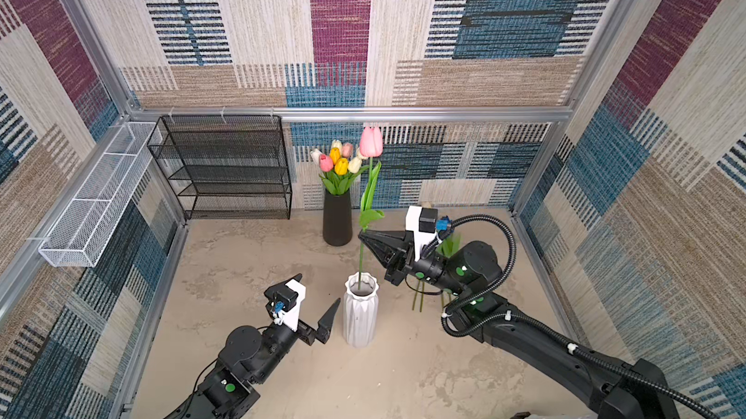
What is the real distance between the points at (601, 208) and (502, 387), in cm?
51.7
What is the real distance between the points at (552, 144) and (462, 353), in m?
0.688
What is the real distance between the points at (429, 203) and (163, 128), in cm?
87.6
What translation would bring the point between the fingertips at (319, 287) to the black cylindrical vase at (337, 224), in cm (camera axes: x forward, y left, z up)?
42.1, -3.7, 15.2
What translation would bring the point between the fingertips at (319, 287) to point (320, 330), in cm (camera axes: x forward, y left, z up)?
-6.2, -0.6, -7.2
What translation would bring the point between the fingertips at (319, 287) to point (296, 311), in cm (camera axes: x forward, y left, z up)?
-10.6, 3.3, -2.9
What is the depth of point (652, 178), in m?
0.739
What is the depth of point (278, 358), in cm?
61.9
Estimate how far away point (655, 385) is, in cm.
40.5
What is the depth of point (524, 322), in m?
0.540
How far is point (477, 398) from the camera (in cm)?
84.3
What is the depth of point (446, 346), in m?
0.932
